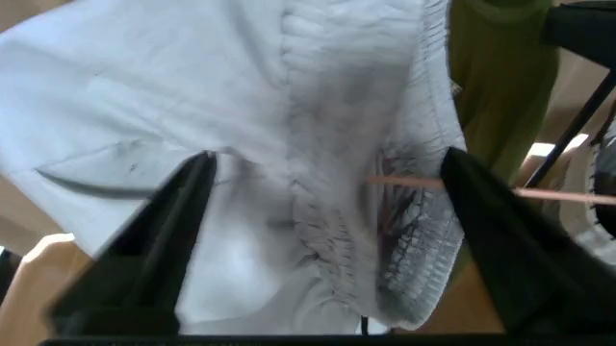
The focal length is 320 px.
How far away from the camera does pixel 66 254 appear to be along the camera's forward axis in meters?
1.368

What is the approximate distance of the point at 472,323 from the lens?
98.5 centimetres

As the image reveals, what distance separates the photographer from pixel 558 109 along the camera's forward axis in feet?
3.360

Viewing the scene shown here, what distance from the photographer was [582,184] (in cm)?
73.2

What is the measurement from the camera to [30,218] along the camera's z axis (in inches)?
48.77

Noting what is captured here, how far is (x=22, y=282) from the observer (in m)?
1.334

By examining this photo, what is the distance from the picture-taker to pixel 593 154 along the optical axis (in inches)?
29.37
